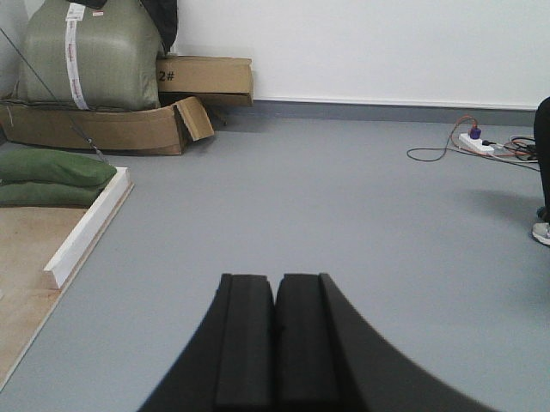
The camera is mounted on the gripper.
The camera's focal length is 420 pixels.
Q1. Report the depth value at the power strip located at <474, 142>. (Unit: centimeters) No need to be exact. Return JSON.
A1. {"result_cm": 229}

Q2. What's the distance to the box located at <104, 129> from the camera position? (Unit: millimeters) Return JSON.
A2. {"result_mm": 2061}

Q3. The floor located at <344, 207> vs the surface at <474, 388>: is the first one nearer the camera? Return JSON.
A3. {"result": false}

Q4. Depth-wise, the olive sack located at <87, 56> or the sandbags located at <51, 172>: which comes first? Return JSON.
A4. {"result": "sandbags"}

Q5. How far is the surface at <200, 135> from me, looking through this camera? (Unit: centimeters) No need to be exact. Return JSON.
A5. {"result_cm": 216}

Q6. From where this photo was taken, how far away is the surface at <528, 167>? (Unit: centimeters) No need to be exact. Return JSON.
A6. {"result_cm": 211}

